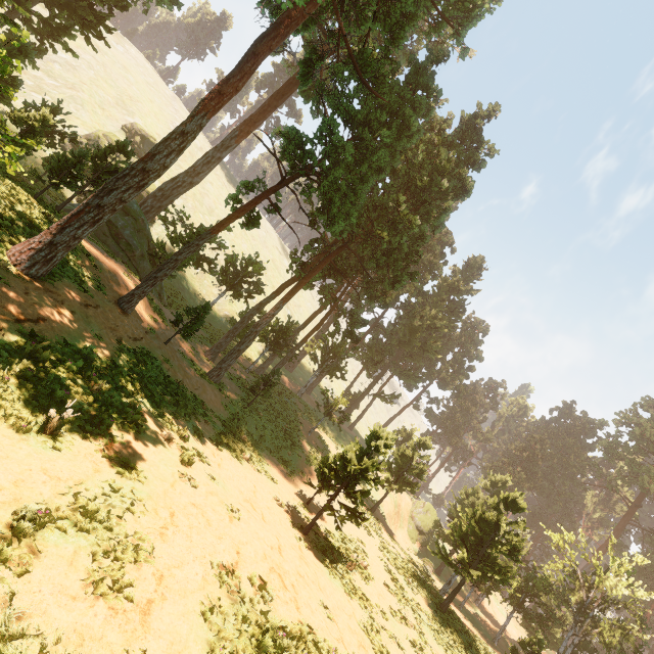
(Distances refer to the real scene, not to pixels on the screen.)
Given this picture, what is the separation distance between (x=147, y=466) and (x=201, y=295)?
34.8 meters

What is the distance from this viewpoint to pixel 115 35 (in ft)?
221

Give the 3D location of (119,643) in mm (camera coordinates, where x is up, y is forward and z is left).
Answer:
(-4719, 4879, 3103)

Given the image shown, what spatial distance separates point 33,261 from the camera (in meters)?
11.6

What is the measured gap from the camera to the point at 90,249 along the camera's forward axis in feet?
58.5

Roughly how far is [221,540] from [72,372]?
22.3ft

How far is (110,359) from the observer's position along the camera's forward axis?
1284 centimetres

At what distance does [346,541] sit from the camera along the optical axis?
18797mm

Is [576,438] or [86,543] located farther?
[576,438]

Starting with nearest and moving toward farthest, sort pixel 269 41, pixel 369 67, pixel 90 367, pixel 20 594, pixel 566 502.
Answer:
1. pixel 20 594
2. pixel 90 367
3. pixel 269 41
4. pixel 369 67
5. pixel 566 502

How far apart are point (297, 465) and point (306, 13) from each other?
26172 millimetres

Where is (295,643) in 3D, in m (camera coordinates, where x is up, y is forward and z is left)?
(-7.03, 7.27, 0.69)

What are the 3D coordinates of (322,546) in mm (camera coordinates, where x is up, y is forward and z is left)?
(-10259, 15305, 215)

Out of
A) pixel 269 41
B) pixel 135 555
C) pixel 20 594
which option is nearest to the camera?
pixel 20 594

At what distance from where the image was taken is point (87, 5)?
2355 centimetres

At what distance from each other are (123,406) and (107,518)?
5154 millimetres

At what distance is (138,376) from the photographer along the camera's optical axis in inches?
550

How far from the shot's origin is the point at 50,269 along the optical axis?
40.4ft

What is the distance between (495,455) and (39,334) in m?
82.6

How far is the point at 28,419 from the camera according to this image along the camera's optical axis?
7336 mm

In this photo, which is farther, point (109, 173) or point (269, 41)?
point (109, 173)

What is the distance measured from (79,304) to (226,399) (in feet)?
37.6

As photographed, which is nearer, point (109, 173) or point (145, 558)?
point (145, 558)
